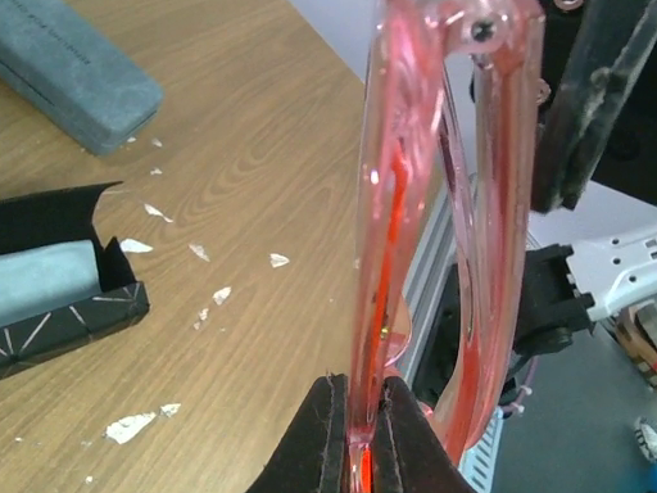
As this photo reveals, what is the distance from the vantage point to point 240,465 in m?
0.33

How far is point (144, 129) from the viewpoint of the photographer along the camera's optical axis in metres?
0.40

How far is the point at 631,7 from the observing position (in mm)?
57

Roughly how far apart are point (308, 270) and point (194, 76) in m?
0.21

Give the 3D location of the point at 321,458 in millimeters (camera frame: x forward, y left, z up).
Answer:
(64, 1, -27)

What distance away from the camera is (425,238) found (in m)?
0.59

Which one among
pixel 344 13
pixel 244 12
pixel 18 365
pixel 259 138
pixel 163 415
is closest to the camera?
pixel 18 365

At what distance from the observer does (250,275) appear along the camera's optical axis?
1.327 ft

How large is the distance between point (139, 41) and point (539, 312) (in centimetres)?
41.5

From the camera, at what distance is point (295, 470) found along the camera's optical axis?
0.06 m

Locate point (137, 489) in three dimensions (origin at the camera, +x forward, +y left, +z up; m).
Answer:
(0.290, 0.106, -0.135)

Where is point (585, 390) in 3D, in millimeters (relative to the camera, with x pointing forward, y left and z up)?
(663, -347, -195)

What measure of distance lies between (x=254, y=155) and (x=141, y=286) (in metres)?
0.20

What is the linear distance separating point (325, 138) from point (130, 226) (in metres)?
0.26

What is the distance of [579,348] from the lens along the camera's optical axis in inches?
27.92

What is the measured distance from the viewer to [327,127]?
56.4 centimetres

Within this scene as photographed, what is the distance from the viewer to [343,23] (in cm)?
68.4

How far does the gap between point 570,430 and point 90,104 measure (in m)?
0.61

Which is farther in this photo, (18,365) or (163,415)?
(163,415)

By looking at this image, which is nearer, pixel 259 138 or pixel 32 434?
pixel 32 434

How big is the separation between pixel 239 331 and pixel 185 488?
10.8 cm

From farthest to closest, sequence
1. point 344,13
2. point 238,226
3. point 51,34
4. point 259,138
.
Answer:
1. point 344,13
2. point 259,138
3. point 238,226
4. point 51,34

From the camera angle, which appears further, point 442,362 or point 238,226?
point 442,362
